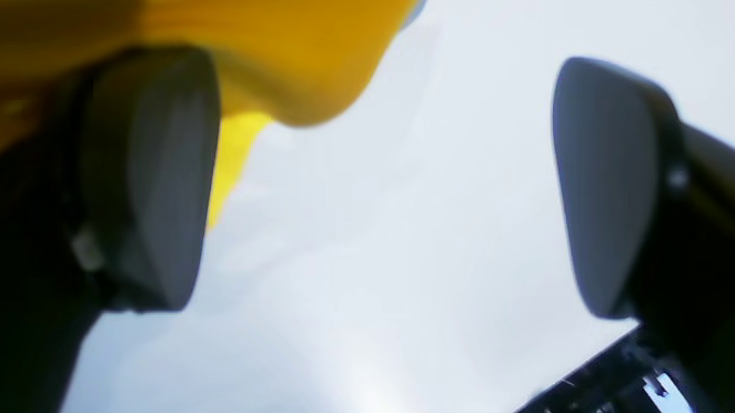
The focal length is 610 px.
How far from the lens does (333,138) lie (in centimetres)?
15.8

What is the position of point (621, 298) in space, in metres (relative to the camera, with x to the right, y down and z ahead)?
(0.034, 0.012, 0.083)

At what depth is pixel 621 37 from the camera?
20.1cm

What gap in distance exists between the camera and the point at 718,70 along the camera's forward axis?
10.86 inches

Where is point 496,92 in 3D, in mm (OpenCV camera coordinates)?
(40, -36, 186)

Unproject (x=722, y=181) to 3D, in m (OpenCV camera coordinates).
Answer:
(0.040, -0.003, 0.068)

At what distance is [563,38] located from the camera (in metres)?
0.180

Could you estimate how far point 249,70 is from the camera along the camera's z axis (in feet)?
0.346

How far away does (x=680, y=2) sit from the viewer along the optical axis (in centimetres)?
20.5

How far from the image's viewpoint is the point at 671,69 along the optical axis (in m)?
0.244

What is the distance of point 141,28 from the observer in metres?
0.090

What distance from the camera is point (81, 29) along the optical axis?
0.277ft
